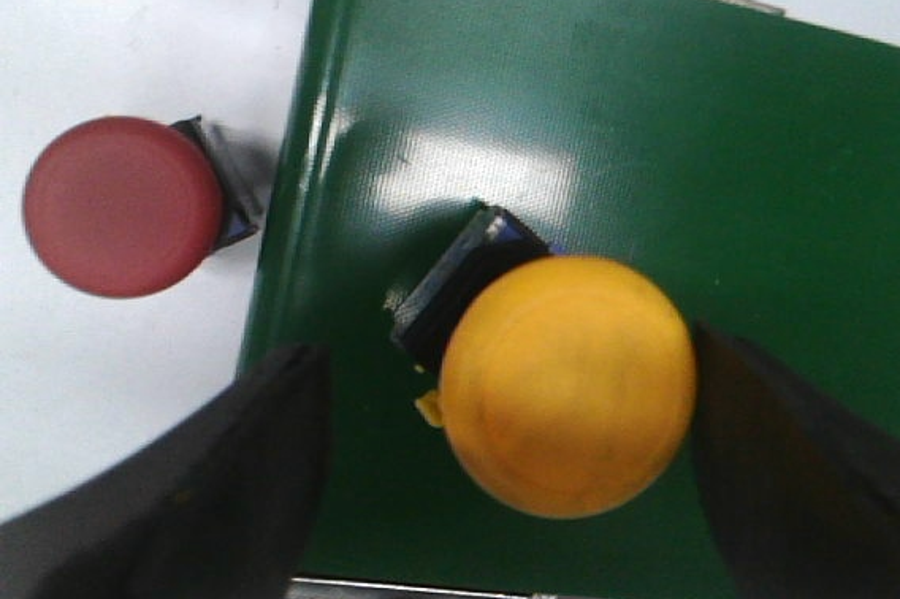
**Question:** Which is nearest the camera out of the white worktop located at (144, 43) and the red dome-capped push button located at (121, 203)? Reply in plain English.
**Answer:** For the white worktop located at (144, 43) versus the red dome-capped push button located at (121, 203), closer to the camera is the red dome-capped push button.

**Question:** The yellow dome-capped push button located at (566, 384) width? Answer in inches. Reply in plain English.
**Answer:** The real width of the yellow dome-capped push button located at (566, 384) is roughly 1.7 inches.

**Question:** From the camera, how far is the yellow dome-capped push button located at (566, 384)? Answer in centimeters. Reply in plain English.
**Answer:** From the viewpoint of this photo, the yellow dome-capped push button located at (566, 384) is 12.1 centimeters away.

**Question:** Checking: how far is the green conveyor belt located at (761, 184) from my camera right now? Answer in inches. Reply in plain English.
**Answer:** From the viewpoint of this photo, the green conveyor belt located at (761, 184) is 7.7 inches away.

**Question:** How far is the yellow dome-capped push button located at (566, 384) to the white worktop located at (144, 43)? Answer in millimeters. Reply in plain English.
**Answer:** Taking depth into account, the yellow dome-capped push button located at (566, 384) and the white worktop located at (144, 43) are 177 millimeters apart.

